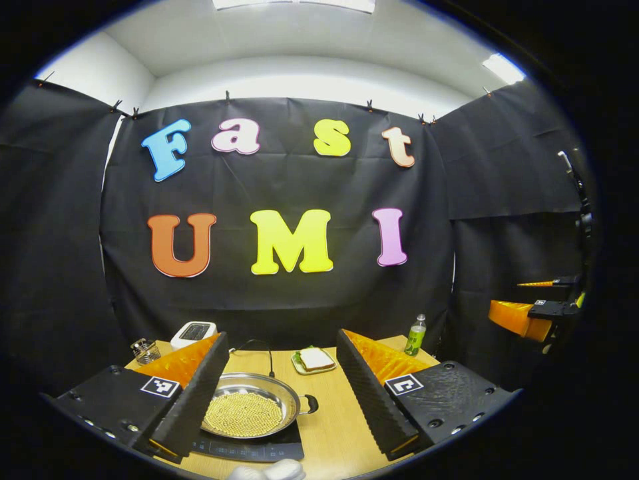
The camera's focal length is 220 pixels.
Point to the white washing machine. not found
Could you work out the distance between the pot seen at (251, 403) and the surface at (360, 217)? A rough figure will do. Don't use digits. eighty-eight centimetres
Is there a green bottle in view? yes
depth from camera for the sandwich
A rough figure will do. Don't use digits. sixty-two centimetres
